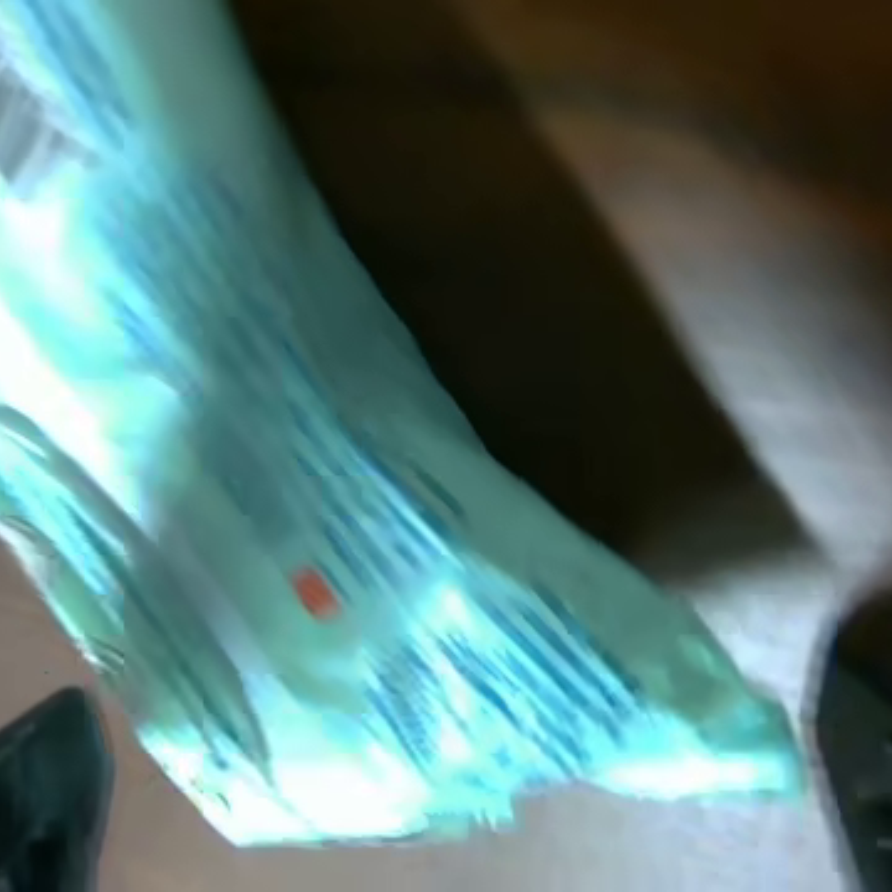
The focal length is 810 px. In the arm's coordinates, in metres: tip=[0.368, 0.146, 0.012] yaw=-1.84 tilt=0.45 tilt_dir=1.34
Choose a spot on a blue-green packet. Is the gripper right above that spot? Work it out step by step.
Blue-green packet: pixel (271, 499)
Going straight down, the gripper lands at: (431, 737)
Gap right in the picture ≈ -0.014 m
Gap up in the picture ≈ 0.032 m
Picture right, in the arm's axes = (cos(yaw), sin(yaw)) = (cos(-1.84), sin(-1.84)) = (-0.266, -0.964)
Picture up, in the arm's axes = (-sin(yaw), cos(yaw)) = (0.964, -0.266)
Move = gap right × picture right + gap up × picture up = -0.014 × (-0.266, -0.964) + 0.032 × (0.964, -0.266) = (0.035, 0.005) m
New position = tip + move = (0.368, 0.146) + (0.035, 0.005) = (0.403, 0.151) m
Length of the move = √(0.035² + 0.005²) = 0.035 m
Lined up (within 0.02 m)? 0.035 ≥ 0.02, so no
